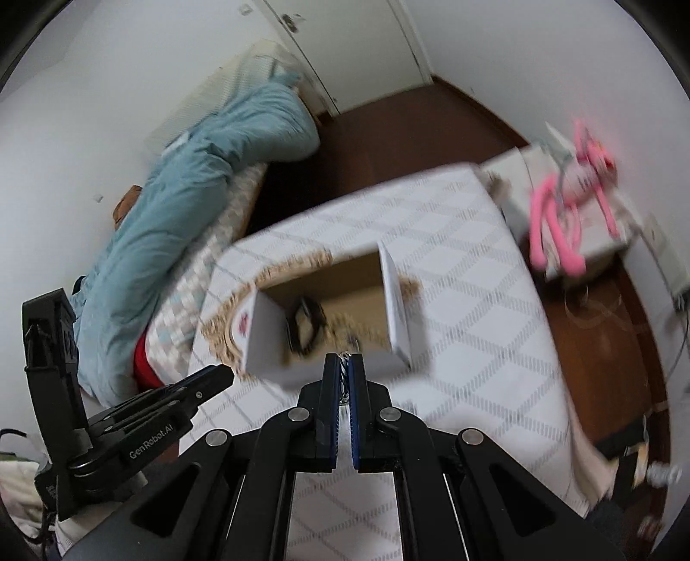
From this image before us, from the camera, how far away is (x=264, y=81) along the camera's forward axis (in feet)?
4.849

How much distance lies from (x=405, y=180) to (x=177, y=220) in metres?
0.536

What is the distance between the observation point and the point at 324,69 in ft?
5.084

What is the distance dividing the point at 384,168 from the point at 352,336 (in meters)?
1.140

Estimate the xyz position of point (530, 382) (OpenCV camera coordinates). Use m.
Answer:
(0.189, 0.091, 0.209)

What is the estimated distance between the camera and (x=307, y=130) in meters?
1.208

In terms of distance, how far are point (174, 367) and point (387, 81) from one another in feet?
7.678

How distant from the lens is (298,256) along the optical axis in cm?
45.2

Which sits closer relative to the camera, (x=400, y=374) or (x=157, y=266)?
(x=400, y=374)

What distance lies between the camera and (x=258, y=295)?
345 millimetres

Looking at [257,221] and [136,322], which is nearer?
[136,322]

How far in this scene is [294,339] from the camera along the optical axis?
13.96 inches

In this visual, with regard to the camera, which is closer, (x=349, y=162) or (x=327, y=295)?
(x=327, y=295)

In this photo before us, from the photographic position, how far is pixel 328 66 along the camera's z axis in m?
1.529

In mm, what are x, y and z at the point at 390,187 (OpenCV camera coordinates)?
(84, -188, 441)

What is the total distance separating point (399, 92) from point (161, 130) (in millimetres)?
2156

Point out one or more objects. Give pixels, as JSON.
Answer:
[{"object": "silver chain", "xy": [344, 371]}, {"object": "box", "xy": [399, 311]}, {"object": "bracelet", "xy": [306, 328]}]

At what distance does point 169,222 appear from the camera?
53.7 centimetres
